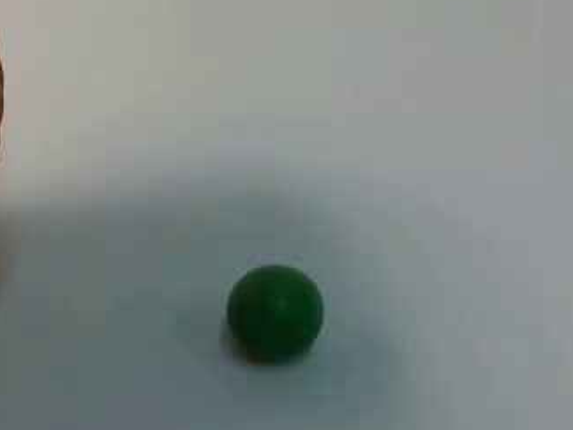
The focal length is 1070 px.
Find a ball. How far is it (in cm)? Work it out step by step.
Pixel: (274, 314)
Endpoints: (226, 313), (323, 313)
Apparent size = 323 - 226 = 97 px
True size ≈ 4.4 cm
Distance = focal length · true size / apparent size = 1070 · 4.4 / 97 = 48.5 cm
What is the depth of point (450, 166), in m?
0.588
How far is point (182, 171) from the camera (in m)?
0.598
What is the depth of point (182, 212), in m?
0.576
